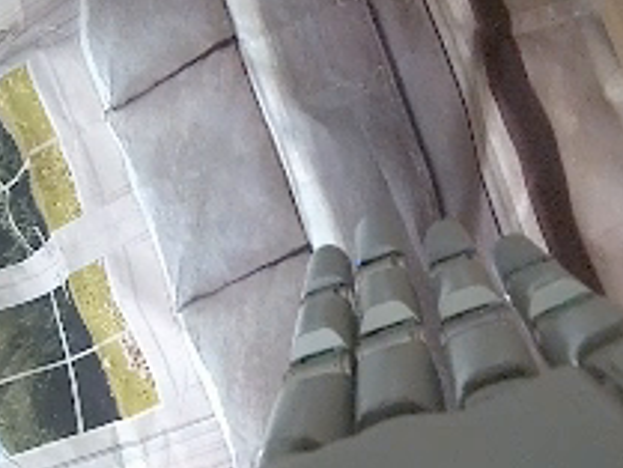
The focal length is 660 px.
| pixel <207, 236> camera depth (metres) | 0.634 |
| pixel <350, 141> distance from lens (metres) | 0.598 |
| pixel <538, 192>–pixel <609, 28> distance (metres) | 0.150 |
| estimated depth of pixel <573, 93> (metres) | 0.598 |
| camera-to-pixel <150, 380> distance (metres) | 0.670 |
| pixel <609, 28> depth (metres) | 0.596 |
| pixel <538, 192> camera distance (metres) | 0.592 |
